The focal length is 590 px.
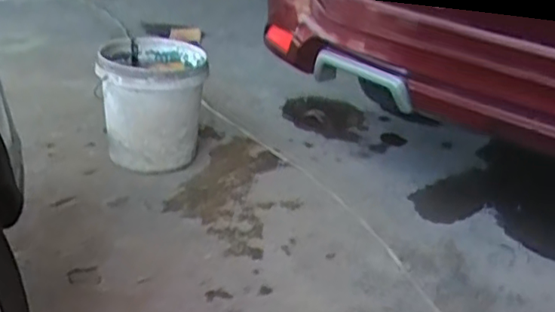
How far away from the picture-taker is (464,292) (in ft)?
4.304

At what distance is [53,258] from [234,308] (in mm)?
424

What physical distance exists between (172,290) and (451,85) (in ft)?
2.367

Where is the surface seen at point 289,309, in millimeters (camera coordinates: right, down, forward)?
(24, 309, 1193)

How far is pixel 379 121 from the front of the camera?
2149mm

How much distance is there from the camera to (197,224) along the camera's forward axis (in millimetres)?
1444

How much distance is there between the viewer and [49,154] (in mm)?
1723

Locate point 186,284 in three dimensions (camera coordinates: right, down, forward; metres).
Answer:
(-0.198, 0.280, 1.288)

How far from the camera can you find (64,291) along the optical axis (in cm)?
120.8

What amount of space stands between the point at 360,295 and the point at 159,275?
434 millimetres

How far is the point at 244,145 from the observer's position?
183.8 cm

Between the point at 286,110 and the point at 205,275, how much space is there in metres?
0.932

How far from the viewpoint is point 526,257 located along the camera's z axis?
1.459 meters

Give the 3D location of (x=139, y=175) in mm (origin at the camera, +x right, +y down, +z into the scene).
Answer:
(-379, 53, 1631)

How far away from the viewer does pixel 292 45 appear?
135.9 cm

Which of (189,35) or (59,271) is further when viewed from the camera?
(189,35)

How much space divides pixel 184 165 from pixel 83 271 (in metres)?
0.491

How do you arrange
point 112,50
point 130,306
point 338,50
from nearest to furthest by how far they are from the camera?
point 130,306 < point 338,50 < point 112,50

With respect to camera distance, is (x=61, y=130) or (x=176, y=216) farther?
(x=61, y=130)

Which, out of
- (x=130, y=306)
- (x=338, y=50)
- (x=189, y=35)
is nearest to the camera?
(x=130, y=306)

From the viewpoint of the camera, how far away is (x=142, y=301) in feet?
3.871

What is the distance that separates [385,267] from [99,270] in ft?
2.085
